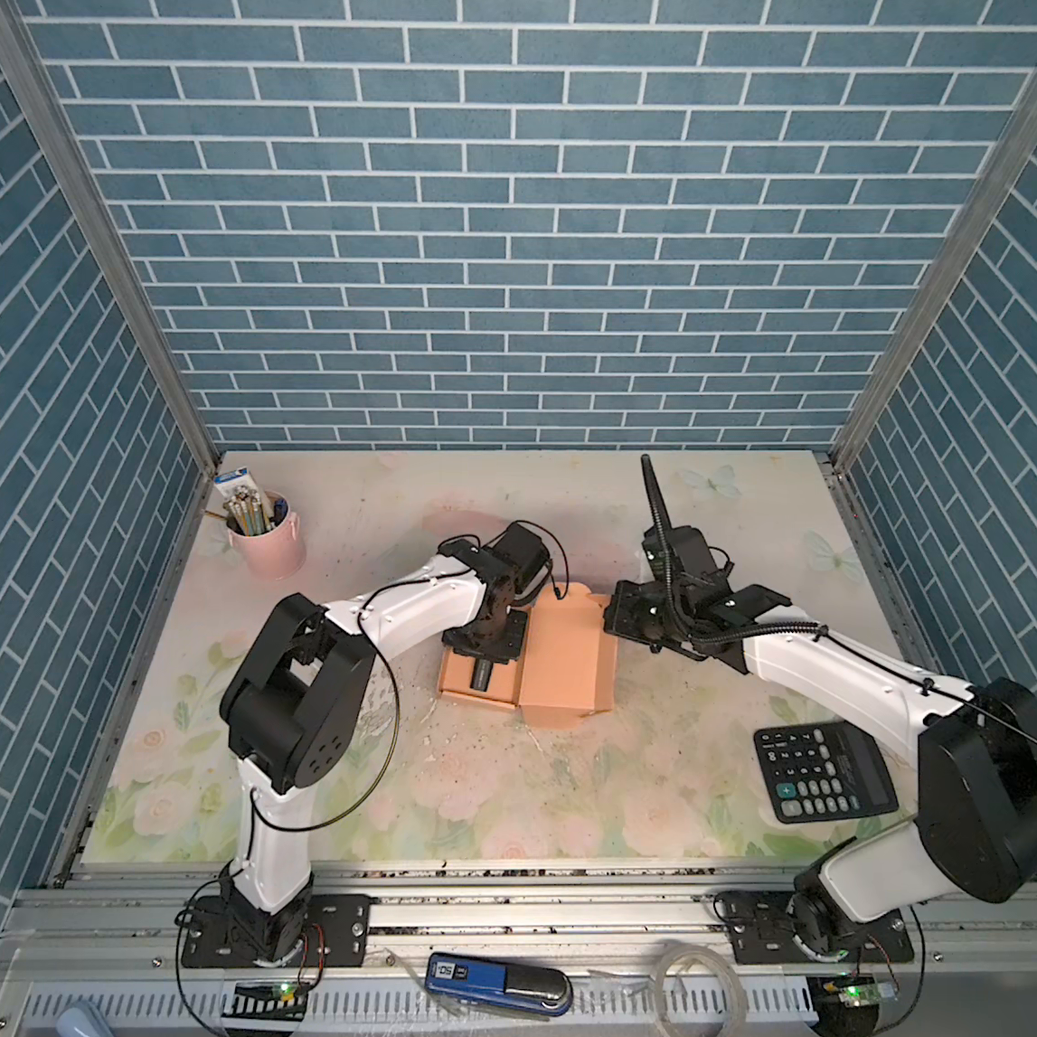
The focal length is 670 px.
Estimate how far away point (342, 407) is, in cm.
118.9
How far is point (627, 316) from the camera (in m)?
1.044
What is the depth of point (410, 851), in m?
0.811
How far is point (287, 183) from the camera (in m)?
0.889
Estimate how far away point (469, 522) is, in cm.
114.6
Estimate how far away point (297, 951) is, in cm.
72.5
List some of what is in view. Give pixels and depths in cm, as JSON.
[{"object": "blue handheld device", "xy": [454, 976], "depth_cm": 69.2}]
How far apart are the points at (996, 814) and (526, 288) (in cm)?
83.5
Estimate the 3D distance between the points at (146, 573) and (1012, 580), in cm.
125.0
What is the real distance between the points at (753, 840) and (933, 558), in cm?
52.9
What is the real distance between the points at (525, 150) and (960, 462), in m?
0.750
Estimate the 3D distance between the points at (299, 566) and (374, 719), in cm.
29.9
